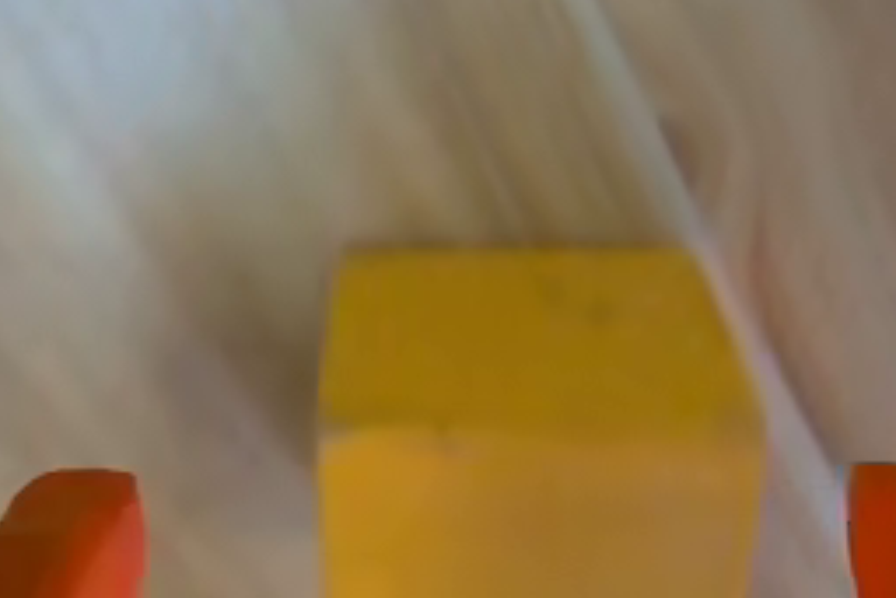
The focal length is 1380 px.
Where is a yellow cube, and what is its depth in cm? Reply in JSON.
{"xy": [540, 424], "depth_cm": 12.2}
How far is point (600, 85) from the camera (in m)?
0.14
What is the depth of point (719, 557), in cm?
12.6
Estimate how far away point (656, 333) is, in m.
0.14
